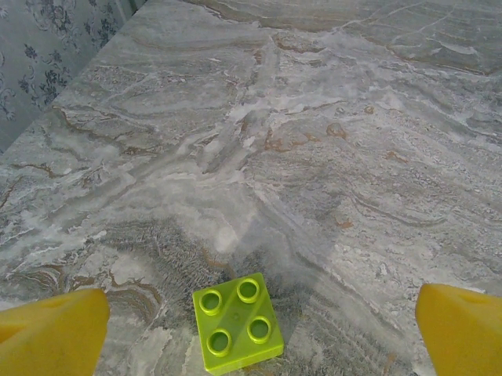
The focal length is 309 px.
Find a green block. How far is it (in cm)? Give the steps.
Pixel: (237, 323)
Opposite edges: (199, 336), (274, 312)
Apparent size = √((274 − 199)² + (336 − 312)²) = 79 px
Real size ≈ 3.1 cm
Distance from the camera = focal length × real size ÷ apparent size = 309 × 3.1 ÷ 79 = 12.1 cm
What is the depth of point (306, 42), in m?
0.292
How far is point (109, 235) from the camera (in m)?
0.177
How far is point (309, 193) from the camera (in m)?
0.186
